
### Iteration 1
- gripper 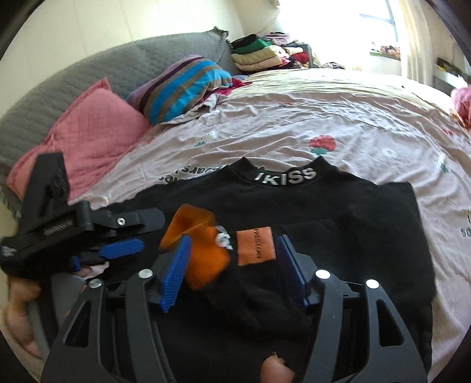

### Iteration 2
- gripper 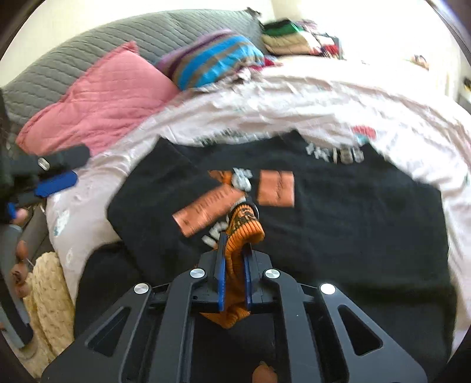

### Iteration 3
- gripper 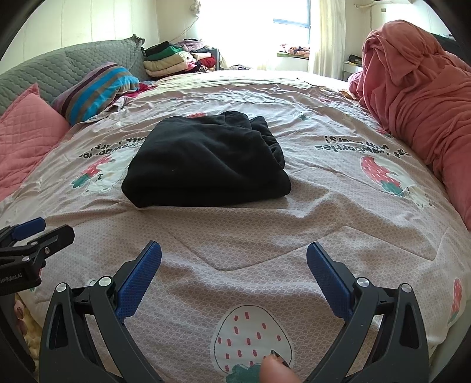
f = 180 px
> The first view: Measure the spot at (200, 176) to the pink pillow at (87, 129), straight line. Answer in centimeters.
Somewhere around 62.0 centimeters.
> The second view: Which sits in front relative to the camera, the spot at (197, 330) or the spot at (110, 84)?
Should be the spot at (197, 330).
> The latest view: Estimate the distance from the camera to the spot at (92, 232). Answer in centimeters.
I'd estimate 17.7 centimeters.
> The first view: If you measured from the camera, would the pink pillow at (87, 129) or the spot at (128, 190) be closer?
The closer one is the spot at (128, 190).
